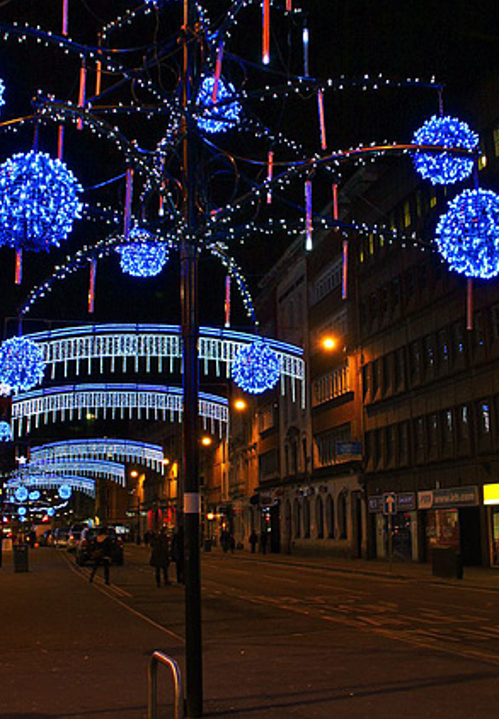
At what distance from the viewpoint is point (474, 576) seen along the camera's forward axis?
1314 inches

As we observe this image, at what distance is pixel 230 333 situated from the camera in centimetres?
1790

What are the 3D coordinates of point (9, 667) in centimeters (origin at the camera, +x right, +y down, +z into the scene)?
(-309, 396, 1315)

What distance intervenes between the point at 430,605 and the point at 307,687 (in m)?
12.4

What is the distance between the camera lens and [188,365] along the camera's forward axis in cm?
1011

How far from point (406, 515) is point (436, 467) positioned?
3863 millimetres

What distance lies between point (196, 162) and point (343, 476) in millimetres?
46168

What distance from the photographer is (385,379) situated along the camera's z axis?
165 feet

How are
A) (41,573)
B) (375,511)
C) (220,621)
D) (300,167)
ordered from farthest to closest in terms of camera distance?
(375,511), (41,573), (220,621), (300,167)

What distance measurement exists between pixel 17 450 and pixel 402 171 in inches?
1311

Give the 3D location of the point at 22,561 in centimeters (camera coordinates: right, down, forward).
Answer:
(-902, 803, 4058)

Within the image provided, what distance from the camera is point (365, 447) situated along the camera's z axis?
52.8 metres

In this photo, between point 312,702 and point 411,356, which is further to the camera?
point 411,356

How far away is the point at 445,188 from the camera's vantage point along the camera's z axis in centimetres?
3720

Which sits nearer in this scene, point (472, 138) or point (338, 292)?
point (472, 138)

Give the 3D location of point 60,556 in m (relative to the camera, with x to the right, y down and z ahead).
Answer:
(-12.41, 12.90, 66.95)

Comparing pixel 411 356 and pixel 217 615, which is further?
pixel 411 356

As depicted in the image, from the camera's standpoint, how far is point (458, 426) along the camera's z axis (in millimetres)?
41721

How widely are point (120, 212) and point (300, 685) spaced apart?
5547 mm

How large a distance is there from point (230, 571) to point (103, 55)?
108 ft

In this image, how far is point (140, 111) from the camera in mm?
10454

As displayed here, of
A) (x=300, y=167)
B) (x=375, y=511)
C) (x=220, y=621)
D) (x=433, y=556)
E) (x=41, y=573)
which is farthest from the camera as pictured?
(x=375, y=511)

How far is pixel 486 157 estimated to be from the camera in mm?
37843
